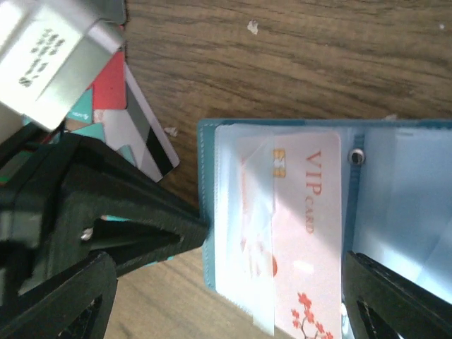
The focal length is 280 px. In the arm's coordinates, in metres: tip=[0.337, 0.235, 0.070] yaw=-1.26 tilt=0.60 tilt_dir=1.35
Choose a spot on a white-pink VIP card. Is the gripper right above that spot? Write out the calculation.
White-pink VIP card: at (304, 212)
Spot straight below the gripper: (266, 237)
Offset right in the image ≈ 0.018 m
Offset up in the image ≈ 0.015 m
Image right, in the arm's axes = (cos(yaw), sin(yaw)) = (cos(-1.26), sin(-1.26)) = (0.306, -0.952)
Image up, in the arm's axes = (-sin(yaw), cos(yaw)) = (0.952, 0.306)
Move = offset right × image right + offset up × image up = 0.018 × (0.306, -0.952) + 0.015 × (0.952, 0.306) = (0.020, -0.013) m
Goal = tip + move = (0.337, 0.235) + (0.020, -0.013) = (0.357, 0.222) m
Length of the move = √(0.020² + (-0.013)²) = 0.024 m
Lined up (within 0.02 m)? 0.024 ≥ 0.02, so no
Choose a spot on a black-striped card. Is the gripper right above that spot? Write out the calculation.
Black-striped card: at (148, 141)
Spot straight below the gripper: (266, 237)
Offset right in the image ≈ -0.092 m
Offset up in the image ≈ 0.040 m
Image right, in the arm's axes = (cos(yaw), sin(yaw)) = (cos(-1.26), sin(-1.26)) = (0.306, -0.952)
Image up, in the arm's axes = (-sin(yaw), cos(yaw)) = (0.952, 0.306)
Move = offset right × image right + offset up × image up = -0.092 × (0.306, -0.952) + 0.040 × (0.952, 0.306) = (0.010, 0.100) m
Goal = tip + move = (0.337, 0.235) + (0.010, 0.100) = (0.347, 0.335) m
Length of the move = √(0.010² + 0.100²) = 0.100 m
Lined up (within 0.02 m)? 0.100 ≥ 0.02, so no
